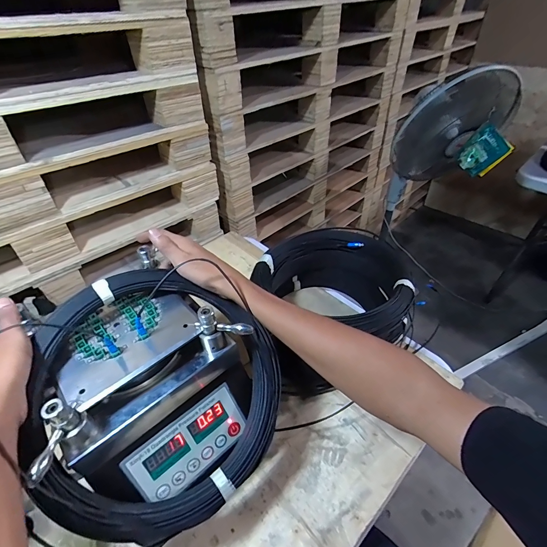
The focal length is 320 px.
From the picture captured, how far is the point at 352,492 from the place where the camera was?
1.630 feet

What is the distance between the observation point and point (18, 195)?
69.3 cm

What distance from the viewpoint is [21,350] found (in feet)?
1.075

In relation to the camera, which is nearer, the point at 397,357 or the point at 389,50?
the point at 397,357

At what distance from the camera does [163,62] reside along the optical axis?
2.514ft

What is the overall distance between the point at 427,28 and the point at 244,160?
1.307m

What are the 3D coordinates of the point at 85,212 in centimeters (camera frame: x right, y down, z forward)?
(-47.6, -15.5, 79.7)

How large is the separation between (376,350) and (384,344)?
0.014m

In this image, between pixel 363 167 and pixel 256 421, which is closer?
pixel 256 421

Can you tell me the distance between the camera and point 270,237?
146.9 centimetres

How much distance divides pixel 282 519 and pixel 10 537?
36.6cm

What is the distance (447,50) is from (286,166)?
1076 millimetres

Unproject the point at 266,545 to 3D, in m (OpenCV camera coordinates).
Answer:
(-0.010, 0.392, 0.454)

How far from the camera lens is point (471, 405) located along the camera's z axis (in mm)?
289

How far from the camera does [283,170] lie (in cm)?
121.2

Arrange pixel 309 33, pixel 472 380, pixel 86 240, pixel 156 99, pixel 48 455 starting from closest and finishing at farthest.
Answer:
pixel 48 455
pixel 156 99
pixel 86 240
pixel 309 33
pixel 472 380

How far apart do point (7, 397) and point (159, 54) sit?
0.781 m

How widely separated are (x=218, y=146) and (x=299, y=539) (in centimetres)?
96.9

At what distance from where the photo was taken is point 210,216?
1.066 m

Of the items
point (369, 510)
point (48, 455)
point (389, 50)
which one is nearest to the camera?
point (48, 455)

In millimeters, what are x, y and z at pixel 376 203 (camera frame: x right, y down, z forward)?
(621, -421, 1909)

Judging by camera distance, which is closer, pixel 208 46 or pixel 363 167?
pixel 208 46

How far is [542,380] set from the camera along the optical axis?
145.9 cm
